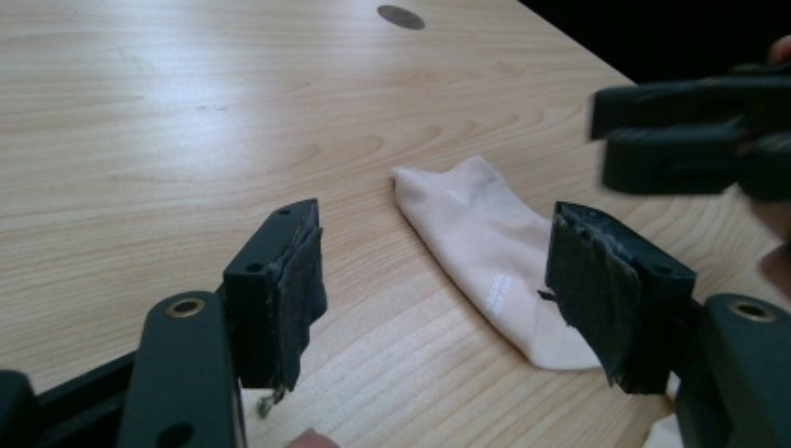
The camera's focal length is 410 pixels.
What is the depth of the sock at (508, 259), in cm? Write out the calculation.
Real span ≈ 12.7 cm
Edge pixels: (439, 174), (596, 367)
Span in pixels = √((596 − 439)² + (367 − 174)²) = 249 px
Depth = focal length × real span / span in pixels = 410 × 12.7 / 249 = 20.9 cm
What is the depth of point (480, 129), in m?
0.293
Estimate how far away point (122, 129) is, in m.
0.192
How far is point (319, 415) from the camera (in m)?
0.135
